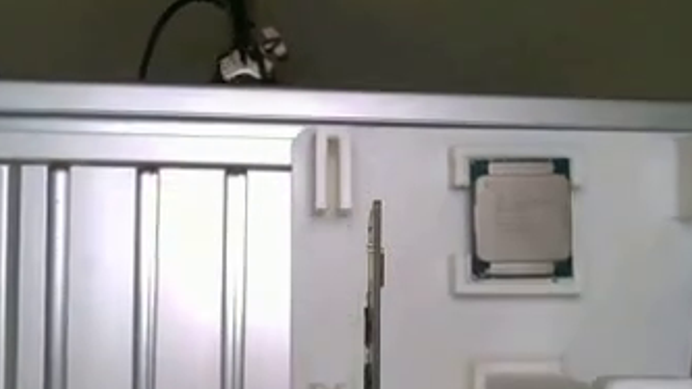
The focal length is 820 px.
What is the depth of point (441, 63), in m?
1.257
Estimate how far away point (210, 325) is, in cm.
37.1
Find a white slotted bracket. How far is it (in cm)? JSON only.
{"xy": [335, 198], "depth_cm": 35.0}
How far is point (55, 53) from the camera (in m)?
1.228
